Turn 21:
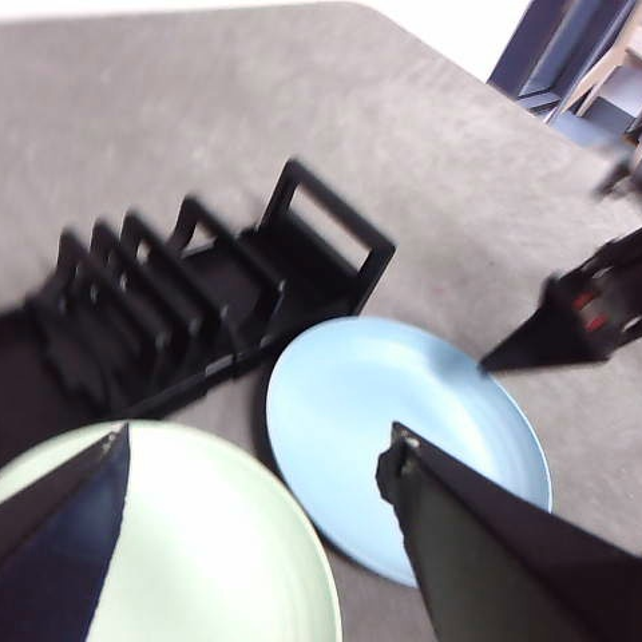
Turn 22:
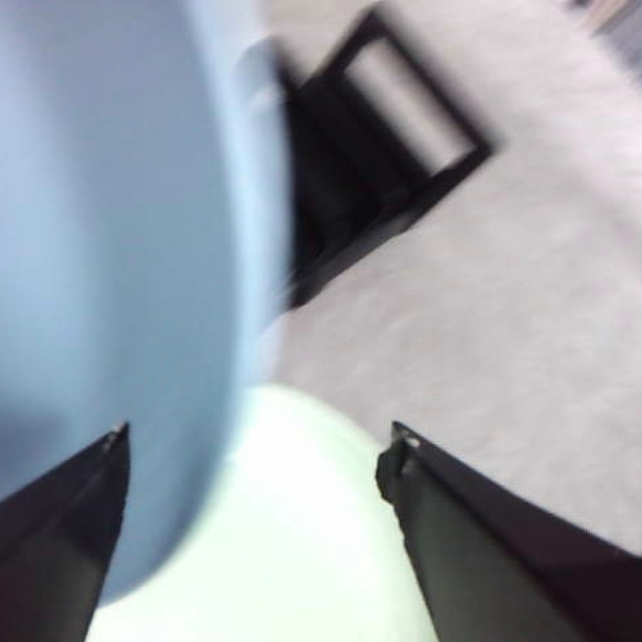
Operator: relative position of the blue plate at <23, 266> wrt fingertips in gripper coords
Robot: 61 mm to the left; 30 mm up; 38 mm forward.
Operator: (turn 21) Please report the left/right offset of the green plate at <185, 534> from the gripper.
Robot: 42 mm to the left.
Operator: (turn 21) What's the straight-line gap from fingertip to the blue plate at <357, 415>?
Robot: 314 mm.
